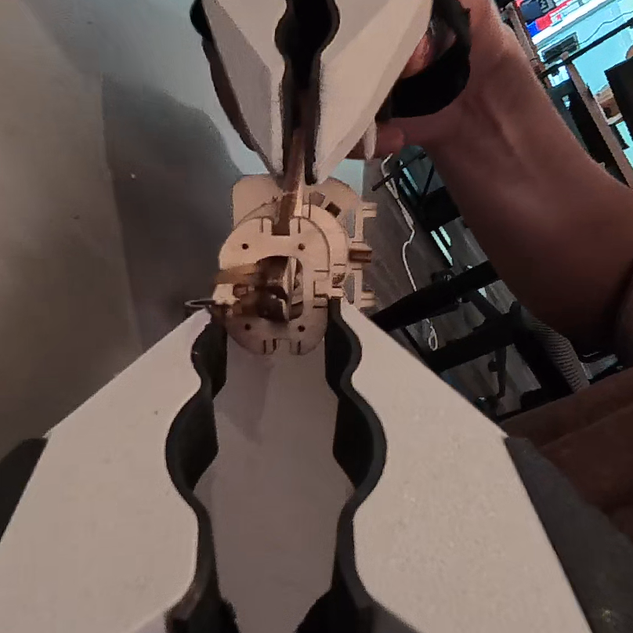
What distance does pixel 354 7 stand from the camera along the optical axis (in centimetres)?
16.8

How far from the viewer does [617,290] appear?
389 mm

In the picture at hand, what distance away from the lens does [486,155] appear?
0.353m

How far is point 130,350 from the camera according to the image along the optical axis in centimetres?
17.9

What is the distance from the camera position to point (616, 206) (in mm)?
379

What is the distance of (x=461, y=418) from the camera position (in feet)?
0.328

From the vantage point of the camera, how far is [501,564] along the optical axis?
0.074 m

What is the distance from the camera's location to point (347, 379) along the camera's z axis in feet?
0.365
